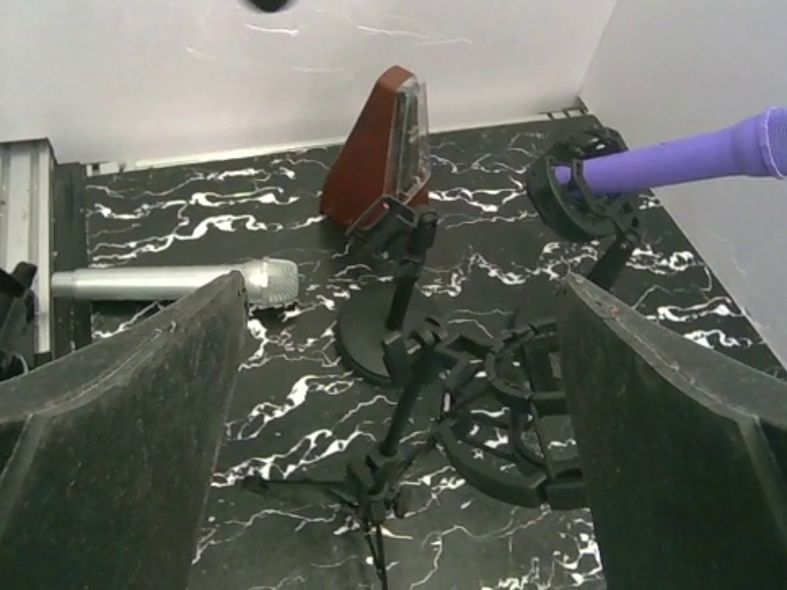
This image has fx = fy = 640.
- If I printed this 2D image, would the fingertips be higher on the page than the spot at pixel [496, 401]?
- yes
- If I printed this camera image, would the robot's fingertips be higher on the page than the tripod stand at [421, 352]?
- yes
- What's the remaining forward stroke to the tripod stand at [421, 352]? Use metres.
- 0.06 m
